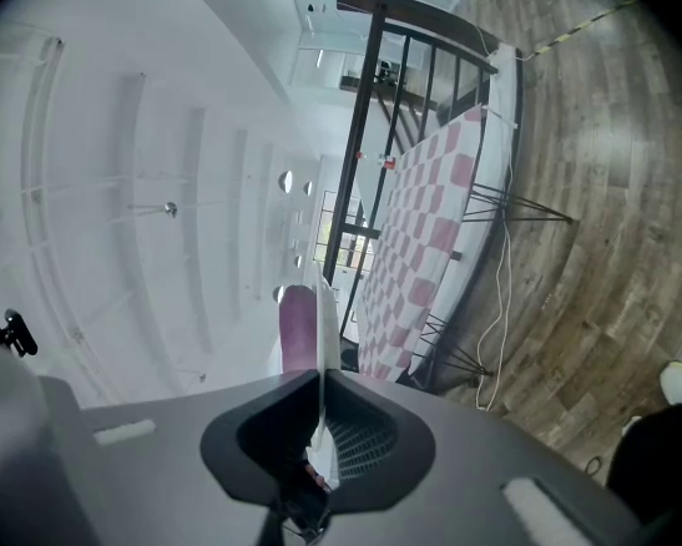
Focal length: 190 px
Question: Is it the case that the surface at column 358, row 418 lies farther from the camera than the surface at column 399, row 220?
Answer: no

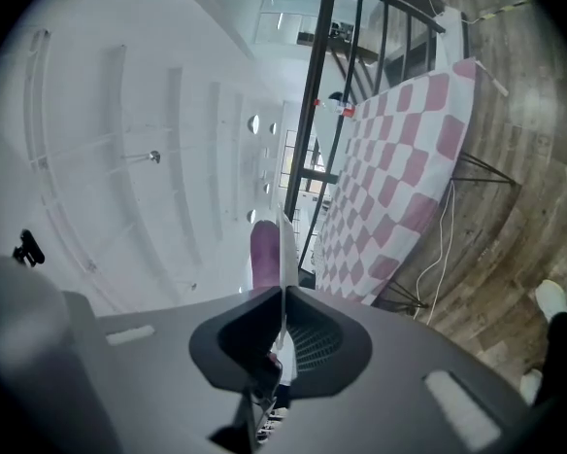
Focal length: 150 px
Question: Is it the case that the surface at column 370, row 235 lies farther from the camera than the surface at column 245, row 309?
Answer: yes

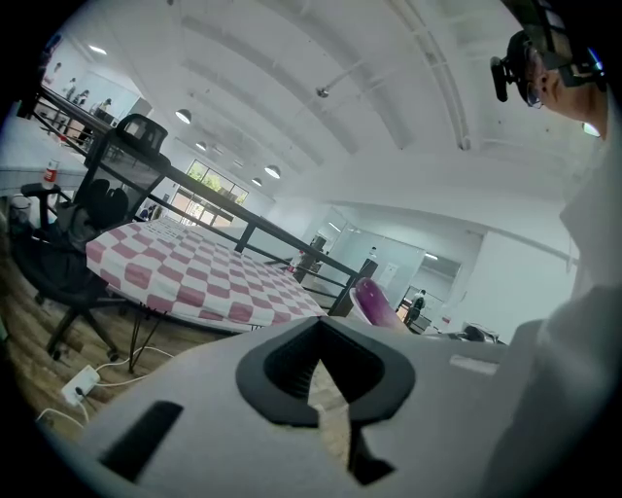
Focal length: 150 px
Question: Is it the case that the surface at column 379, row 193 lies farther from the camera than the eggplant at pixel column 374, row 300?
Answer: yes

